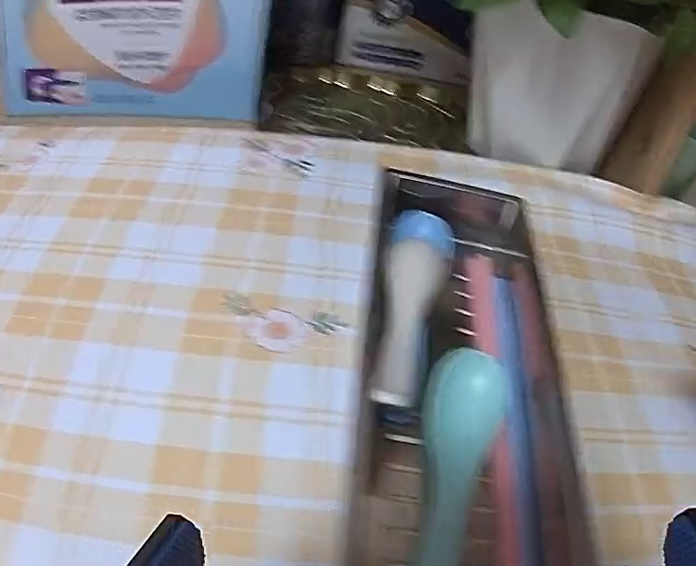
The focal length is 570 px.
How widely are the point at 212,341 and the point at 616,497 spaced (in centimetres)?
22.2

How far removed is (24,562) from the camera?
0.189 meters

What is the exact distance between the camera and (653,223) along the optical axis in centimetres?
44.5

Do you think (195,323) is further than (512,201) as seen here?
No

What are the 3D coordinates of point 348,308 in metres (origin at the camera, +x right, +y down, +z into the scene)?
(0.000, 0.014, 0.324)

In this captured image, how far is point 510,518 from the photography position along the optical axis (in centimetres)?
23.3

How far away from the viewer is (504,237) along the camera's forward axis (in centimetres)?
37.2

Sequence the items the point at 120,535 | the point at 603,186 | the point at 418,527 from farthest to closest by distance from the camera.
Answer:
1. the point at 603,186
2. the point at 418,527
3. the point at 120,535

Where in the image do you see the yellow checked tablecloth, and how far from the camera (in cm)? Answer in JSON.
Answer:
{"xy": [62, 338], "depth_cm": 27.9}

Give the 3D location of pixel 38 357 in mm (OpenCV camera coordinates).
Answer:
(-163, 34, 267)

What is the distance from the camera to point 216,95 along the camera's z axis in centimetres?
51.6

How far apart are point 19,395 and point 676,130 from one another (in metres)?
0.509

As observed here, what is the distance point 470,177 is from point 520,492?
0.280 meters

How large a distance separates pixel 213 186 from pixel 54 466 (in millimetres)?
230

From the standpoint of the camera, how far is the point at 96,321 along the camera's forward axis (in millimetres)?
291

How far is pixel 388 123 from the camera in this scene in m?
0.571

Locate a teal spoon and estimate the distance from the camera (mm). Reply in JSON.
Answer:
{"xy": [458, 441], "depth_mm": 249}

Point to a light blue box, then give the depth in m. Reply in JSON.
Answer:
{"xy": [137, 3], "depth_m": 0.447}

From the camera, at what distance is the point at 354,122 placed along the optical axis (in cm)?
56.0

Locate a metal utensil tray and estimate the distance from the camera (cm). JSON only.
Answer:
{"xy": [561, 478], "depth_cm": 21.8}

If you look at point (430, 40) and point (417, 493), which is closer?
point (417, 493)
